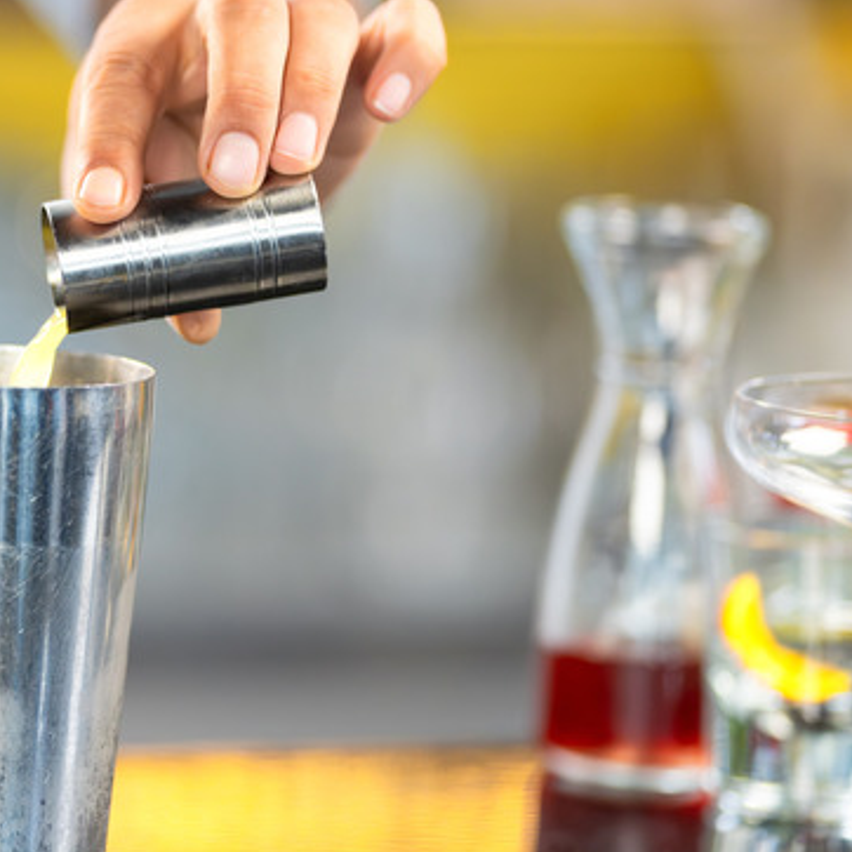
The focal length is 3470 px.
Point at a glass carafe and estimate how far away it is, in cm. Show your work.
Pixel: (641, 495)
Opposite edges: (613, 787), (669, 208)
Apparent size = sqrt((669 - 613)**2 + (787 - 208)**2) = 582 px
Real size ~ 18.5 cm
Depth = focal length * real size / apparent size = 3470 * 18.5 / 582 = 110.3 cm
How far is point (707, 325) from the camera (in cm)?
110.0
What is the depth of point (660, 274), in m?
1.091
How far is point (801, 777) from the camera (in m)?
1.026
